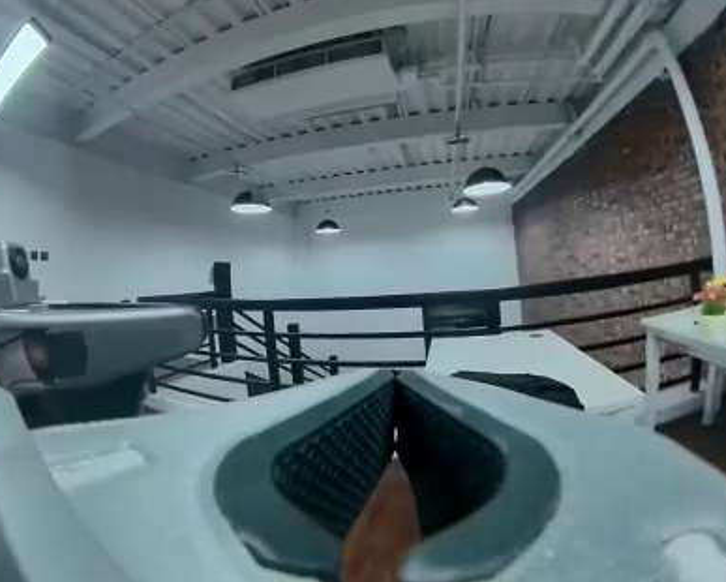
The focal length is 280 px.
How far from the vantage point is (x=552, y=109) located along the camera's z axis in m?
2.542

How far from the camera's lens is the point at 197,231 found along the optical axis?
433.4 cm

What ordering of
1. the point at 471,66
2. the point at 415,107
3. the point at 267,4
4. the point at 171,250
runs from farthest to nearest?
the point at 171,250 → the point at 415,107 → the point at 471,66 → the point at 267,4

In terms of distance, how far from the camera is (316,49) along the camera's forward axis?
1722 mm

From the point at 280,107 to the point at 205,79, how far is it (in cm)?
71.6

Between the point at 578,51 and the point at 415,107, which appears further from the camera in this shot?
the point at 415,107

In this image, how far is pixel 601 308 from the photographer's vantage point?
2776 millimetres

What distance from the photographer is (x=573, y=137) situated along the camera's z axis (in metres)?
2.614

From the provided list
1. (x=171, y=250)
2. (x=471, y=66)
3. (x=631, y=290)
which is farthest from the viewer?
(x=171, y=250)

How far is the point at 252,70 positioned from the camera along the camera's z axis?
1887mm

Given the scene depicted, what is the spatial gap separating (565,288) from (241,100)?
9.442 ft

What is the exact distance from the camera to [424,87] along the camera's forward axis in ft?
7.984

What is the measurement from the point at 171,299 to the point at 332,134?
2640mm

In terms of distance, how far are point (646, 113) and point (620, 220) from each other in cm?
112.9

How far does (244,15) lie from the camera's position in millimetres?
1407

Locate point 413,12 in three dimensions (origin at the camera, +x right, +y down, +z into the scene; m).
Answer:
(0.263, -1.655, 1.164)

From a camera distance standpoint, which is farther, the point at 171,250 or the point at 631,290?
the point at 171,250

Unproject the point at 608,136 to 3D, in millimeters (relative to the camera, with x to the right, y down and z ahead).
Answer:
(2511, -1466, 1950)

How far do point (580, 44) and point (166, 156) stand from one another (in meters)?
5.280

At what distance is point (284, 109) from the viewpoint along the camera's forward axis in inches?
88.75

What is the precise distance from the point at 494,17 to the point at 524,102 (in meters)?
1.597

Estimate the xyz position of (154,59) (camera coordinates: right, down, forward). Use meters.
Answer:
(-1.932, -1.871, 1.690)

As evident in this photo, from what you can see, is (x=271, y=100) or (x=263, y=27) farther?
(x=271, y=100)
